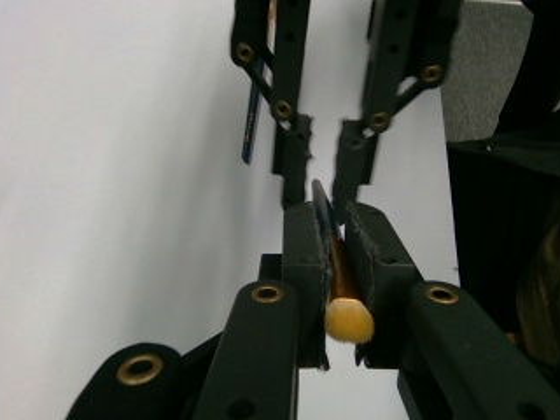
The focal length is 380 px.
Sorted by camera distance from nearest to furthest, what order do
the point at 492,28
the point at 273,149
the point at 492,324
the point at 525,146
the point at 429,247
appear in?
the point at 492,324 < the point at 273,149 < the point at 429,247 < the point at 525,146 < the point at 492,28

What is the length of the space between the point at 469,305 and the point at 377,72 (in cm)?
8.9

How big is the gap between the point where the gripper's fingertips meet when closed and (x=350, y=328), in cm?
4.1

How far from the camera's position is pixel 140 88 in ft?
0.96

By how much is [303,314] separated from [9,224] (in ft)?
0.82

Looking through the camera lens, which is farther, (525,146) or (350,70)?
(525,146)

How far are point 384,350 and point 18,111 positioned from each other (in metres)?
0.32

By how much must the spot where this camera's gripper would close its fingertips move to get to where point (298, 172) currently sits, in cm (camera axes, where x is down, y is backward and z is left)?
(-2.2, -3.3, 0.8)

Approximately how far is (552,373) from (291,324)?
0.04 metres

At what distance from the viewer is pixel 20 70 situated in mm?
303

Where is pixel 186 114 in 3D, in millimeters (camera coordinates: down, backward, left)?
(-70, -283, 69)

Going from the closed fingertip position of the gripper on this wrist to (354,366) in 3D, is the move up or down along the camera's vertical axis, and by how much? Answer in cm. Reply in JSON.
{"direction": "down", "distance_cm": 8.1}

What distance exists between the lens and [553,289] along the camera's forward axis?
0.943 feet

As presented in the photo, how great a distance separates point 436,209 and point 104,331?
8.67 inches

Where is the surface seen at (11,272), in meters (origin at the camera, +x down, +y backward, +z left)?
(0.038, -0.241, 0.165)

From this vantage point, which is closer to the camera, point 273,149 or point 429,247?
point 273,149

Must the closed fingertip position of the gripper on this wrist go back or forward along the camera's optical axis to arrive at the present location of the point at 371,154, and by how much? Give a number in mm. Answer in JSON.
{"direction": "forward", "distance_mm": 35}

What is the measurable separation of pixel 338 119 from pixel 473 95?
1.04 metres

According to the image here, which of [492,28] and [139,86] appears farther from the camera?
[492,28]

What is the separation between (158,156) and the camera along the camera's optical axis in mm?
270

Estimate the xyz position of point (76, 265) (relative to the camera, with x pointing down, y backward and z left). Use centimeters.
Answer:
(3.4, -24.1, 12.6)

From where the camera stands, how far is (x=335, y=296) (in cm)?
8.2

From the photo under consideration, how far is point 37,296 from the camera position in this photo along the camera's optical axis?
0.23 metres

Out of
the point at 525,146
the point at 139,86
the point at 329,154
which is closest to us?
the point at 329,154

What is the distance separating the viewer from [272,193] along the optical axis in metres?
0.26

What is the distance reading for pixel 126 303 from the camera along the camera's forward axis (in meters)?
0.23

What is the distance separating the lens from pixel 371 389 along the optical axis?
208 mm
